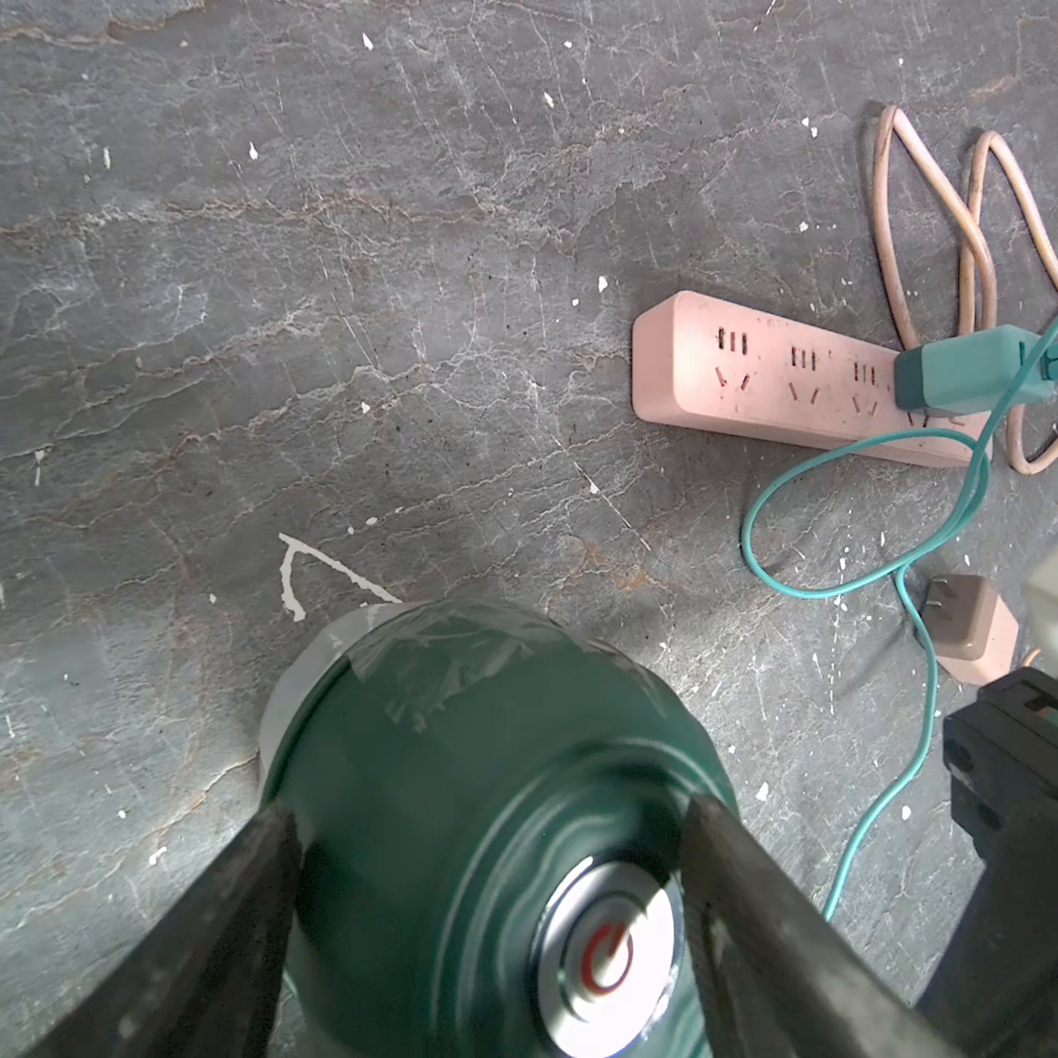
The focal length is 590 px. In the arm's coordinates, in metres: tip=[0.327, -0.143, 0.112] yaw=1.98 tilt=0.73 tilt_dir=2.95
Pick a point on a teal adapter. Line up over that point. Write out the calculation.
Teal adapter: at (970, 368)
Where the gripper would land: (486, 841)
Offset right in the image ≈ 0.247 m
Offset up in the image ≈ 0.121 m
Image right, in the arm's axes = (cos(yaw), sin(yaw)) = (cos(1.98), sin(1.98)) = (-0.398, 0.917)
Image up, in the arm's axes = (-sin(yaw), cos(yaw)) = (-0.917, -0.398)
Move = offset right × image right + offset up × image up = 0.247 × (-0.398, 0.917) + 0.121 × (-0.917, -0.398) = (-0.209, 0.178) m
New position = tip + move = (0.327, -0.143) + (-0.209, 0.178) = (0.118, 0.035) m
Distance to move = √((-0.209)² + 0.178²) = 0.275 m
Lined up to begin with (within 0.02 m)? 0.275 ≥ 0.02, so no
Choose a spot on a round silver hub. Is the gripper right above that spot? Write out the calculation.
Round silver hub: at (605, 954)
Where the gripper would land: (486, 841)
Offset right in the image ≈ 0.012 m
Offset up in the image ≈ -0.012 m
Image right, in the arm's axes = (cos(yaw), sin(yaw)) = (cos(1.98), sin(1.98)) = (-0.398, 0.917)
Image up, in the arm's axes = (-sin(yaw), cos(yaw)) = (-0.917, -0.398)
Move = offset right × image right + offset up × image up = 0.012 × (-0.398, 0.917) + (-0.012) × (-0.917, -0.398) = (0.006, 0.016) m
New position = tip + move = (0.327, -0.143) + (0.006, 0.016) = (0.333, -0.127) m
Distance to move = √(0.006² + 0.016²) = 0.017 m
Lined up (within 0.02 m)? 0.017 < 0.02, so yes
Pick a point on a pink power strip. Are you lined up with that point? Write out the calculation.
Pink power strip: at (769, 378)
Where the gripper would land: (486, 841)
Offset right in the image ≈ 0.162 m
Offset up in the image ≈ 0.114 m
Image right, in the arm's axes = (cos(yaw), sin(yaw)) = (cos(1.98), sin(1.98)) = (-0.398, 0.917)
Image up, in the arm's axes = (-sin(yaw), cos(yaw)) = (-0.917, -0.398)
Move = offset right × image right + offset up × image up = 0.162 × (-0.398, 0.917) + 0.114 × (-0.917, -0.398) = (-0.169, 0.103) m
New position = tip + move = (0.327, -0.143) + (-0.169, 0.103) = (0.158, -0.040) m
Distance to move = √((-0.169)² + 0.103²) = 0.198 m
Lined up (within 0.02 m)? 0.198 ≥ 0.02, so no
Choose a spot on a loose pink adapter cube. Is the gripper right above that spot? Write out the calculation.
Loose pink adapter cube: at (970, 629)
Where the gripper would land: (486, 841)
Offset right in the image ≈ 0.320 m
Offset up in the image ≈ 0.013 m
Image right, in the arm's axes = (cos(yaw), sin(yaw)) = (cos(1.98), sin(1.98)) = (-0.398, 0.917)
Image up, in the arm's axes = (-sin(yaw), cos(yaw)) = (-0.917, -0.398)
Move = offset right × image right + offset up × image up = 0.320 × (-0.398, 0.917) + 0.013 × (-0.917, -0.398) = (-0.139, 0.288) m
New position = tip + move = (0.327, -0.143) + (-0.139, 0.288) = (0.188, 0.145) m
Distance to move = √((-0.139)² + 0.288²) = 0.320 m
Lined up (within 0.02 m)? 0.320 ≥ 0.02, so no
